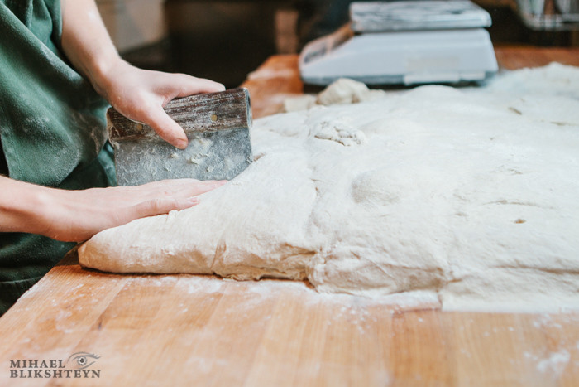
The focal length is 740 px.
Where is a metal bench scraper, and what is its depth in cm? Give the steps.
Position in the image: (203, 133)
Endpoints: (115, 157), (251, 124)
Size in the image = sqrt((251 - 115)**2 + (157 - 124)**2) = 140 px
Actual size ~ 14.4 cm
Depth = focal length * actual size / size in the image = 740 * 14.4 / 140 = 76.1 cm
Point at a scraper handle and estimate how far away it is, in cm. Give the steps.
Position in the image: (189, 116)
Endpoints: (108, 129), (251, 106)
Size in the image = sqrt((251 - 108)**2 + (129 - 106)**2) = 145 px
Actual size ~ 14.6 cm
Depth = focal length * actual size / size in the image = 740 * 14.6 / 145 = 74.5 cm
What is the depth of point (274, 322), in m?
0.615
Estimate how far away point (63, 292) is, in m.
0.666
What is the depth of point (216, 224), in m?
0.687
